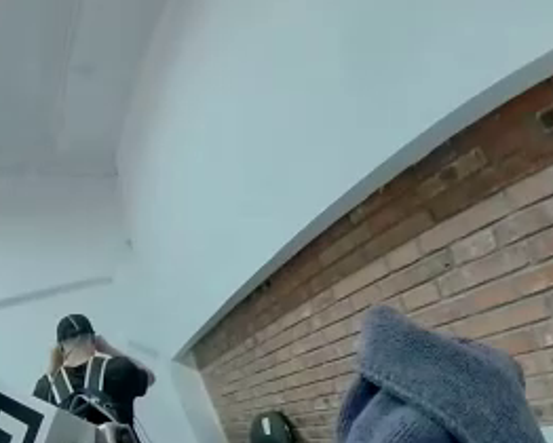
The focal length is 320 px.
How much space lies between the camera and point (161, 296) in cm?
209.8

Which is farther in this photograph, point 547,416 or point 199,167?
point 199,167

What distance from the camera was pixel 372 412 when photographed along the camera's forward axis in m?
0.086

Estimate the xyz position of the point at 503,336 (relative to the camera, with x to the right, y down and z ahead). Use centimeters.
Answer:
(49.3, 22.8, 54.6)

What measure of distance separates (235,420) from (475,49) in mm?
2090

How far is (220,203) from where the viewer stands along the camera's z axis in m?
1.308

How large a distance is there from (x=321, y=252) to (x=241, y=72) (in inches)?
27.07

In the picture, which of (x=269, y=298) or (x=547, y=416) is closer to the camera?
(x=547, y=416)

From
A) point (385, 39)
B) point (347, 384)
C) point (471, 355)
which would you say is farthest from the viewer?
point (347, 384)

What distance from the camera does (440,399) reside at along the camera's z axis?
7.5 cm

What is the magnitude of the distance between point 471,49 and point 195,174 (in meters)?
1.201

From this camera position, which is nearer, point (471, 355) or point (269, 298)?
point (471, 355)

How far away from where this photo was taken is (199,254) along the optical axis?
151.1 cm

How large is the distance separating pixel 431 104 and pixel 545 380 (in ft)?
2.070

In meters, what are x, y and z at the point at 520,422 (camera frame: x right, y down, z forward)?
(0.074, 0.059, 0.064)

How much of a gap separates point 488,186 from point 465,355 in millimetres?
666

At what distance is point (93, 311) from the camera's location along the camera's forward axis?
2.231 metres

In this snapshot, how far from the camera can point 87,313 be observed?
2207 millimetres

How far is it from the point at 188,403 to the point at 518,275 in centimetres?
221.3

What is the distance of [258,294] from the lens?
1.391 m

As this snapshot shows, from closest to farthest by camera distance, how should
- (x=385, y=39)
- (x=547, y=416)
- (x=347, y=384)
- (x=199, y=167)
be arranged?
(x=547, y=416), (x=385, y=39), (x=347, y=384), (x=199, y=167)

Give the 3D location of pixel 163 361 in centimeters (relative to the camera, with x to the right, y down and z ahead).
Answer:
(-84.8, 92.9, 216.8)

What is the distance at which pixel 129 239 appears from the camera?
103.33 inches
